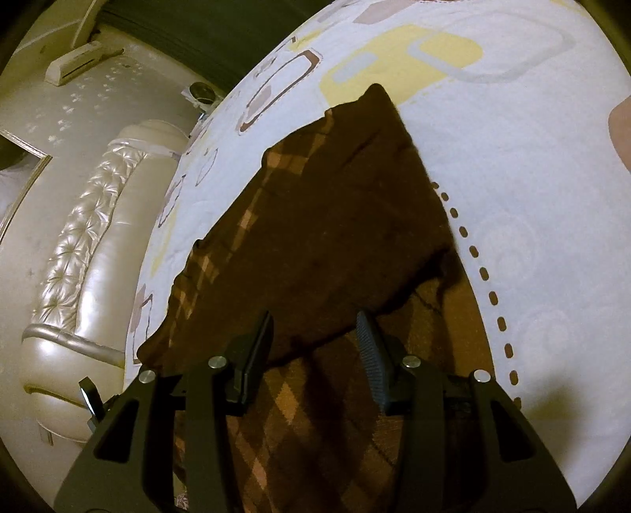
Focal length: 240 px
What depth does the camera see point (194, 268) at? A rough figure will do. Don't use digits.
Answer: thirty-three centimetres
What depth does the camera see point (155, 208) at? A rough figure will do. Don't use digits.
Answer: one hundred seven centimetres
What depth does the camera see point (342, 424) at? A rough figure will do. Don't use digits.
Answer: eleven centimetres
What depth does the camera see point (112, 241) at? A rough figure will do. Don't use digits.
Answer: eighty-eight centimetres
